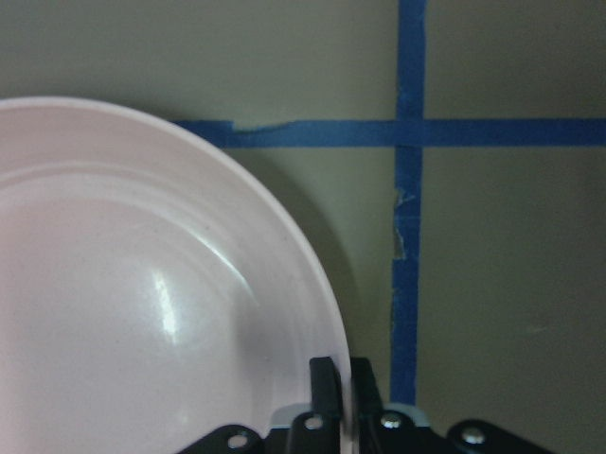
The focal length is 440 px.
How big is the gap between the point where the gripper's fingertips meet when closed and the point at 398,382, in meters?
0.03

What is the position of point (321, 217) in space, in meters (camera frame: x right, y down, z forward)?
(0.006, -0.004, 0.167)

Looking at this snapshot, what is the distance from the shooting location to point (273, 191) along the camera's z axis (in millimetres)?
166

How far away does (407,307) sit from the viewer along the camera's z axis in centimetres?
17.0

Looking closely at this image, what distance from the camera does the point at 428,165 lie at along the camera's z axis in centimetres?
16.5

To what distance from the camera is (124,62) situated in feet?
0.53

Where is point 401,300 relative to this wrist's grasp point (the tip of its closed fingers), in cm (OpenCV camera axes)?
(2.4, -3.0, 1.0)

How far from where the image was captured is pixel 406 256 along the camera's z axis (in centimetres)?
16.8

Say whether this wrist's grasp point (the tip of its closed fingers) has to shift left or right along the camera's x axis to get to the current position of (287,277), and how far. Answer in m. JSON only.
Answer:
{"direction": "left", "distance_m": 0.019}

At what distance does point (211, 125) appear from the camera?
0.536 feet

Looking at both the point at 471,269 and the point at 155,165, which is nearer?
the point at 155,165

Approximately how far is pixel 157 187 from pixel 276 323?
0.06 metres

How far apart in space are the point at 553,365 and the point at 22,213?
0.679 feet

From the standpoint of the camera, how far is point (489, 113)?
16.3cm

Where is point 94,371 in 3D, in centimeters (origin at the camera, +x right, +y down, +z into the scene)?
(-7.9, 5.3, 16.4)

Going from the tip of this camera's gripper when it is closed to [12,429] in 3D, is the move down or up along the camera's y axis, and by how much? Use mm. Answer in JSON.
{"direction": "down", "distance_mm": 19}

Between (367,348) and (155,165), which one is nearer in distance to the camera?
(155,165)

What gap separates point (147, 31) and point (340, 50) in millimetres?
71

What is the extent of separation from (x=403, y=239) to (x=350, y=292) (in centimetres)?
2.9

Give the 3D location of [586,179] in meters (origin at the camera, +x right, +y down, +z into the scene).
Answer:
(0.106, -0.019, 0.165)

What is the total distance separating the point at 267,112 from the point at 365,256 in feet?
0.21

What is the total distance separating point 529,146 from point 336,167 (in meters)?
0.07

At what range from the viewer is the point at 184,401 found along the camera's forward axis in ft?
0.54

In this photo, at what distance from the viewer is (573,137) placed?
0.16 meters
